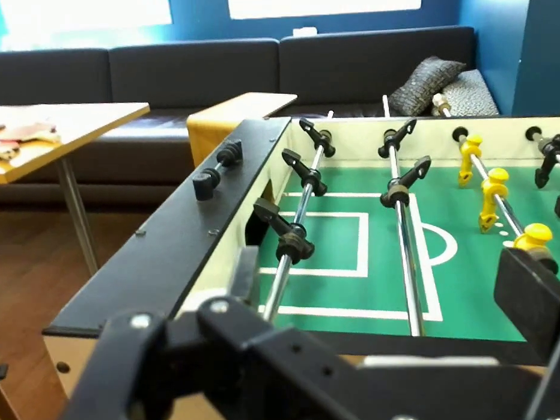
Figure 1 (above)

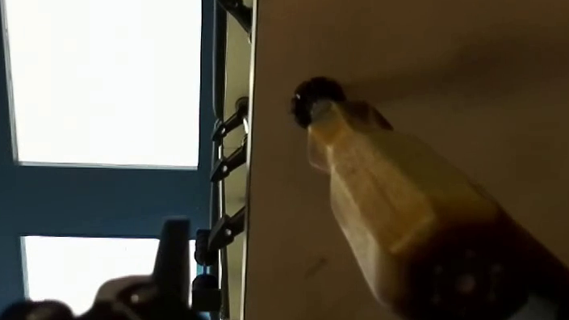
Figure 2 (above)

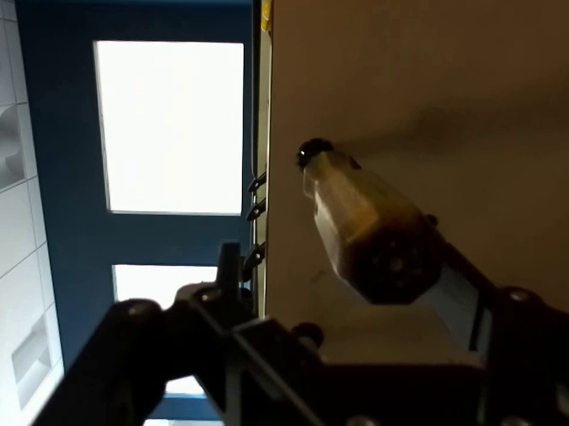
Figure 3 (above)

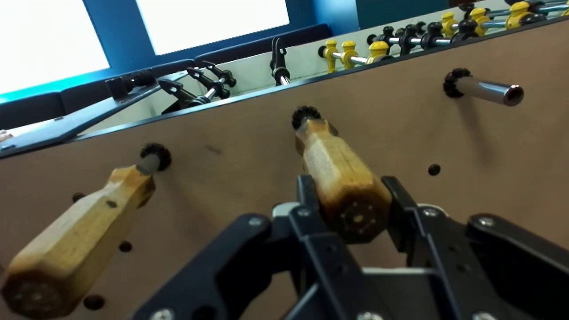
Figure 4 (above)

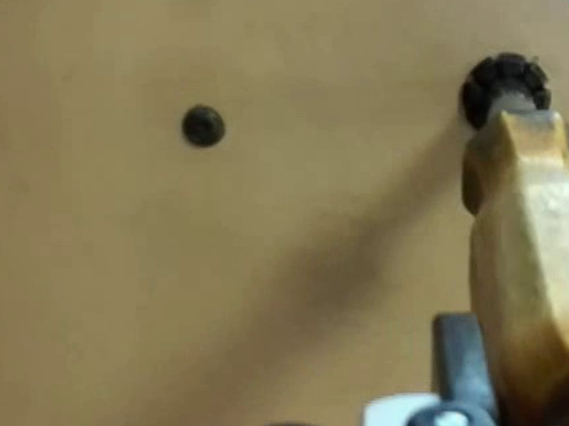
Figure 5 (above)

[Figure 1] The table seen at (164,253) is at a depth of 1.7 feet.
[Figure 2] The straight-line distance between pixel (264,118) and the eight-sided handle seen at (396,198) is 0.6 feet.
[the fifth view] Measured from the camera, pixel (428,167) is 1.1 feet away.
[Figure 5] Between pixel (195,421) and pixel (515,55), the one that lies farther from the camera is pixel (195,421).
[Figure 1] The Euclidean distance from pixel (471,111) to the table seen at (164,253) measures 7.7 feet.
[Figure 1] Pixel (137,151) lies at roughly 8.3 feet from the camera.
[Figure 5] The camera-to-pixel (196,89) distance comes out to 1.1 feet.
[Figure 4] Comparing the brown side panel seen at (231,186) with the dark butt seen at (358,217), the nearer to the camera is the dark butt.
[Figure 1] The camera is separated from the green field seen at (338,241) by 2.5 feet.
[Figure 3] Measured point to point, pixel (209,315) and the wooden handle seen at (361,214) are 0.2 feet apart.
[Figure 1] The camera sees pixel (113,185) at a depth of 8.8 feet.
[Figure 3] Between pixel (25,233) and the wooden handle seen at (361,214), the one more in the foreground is the wooden handle seen at (361,214).
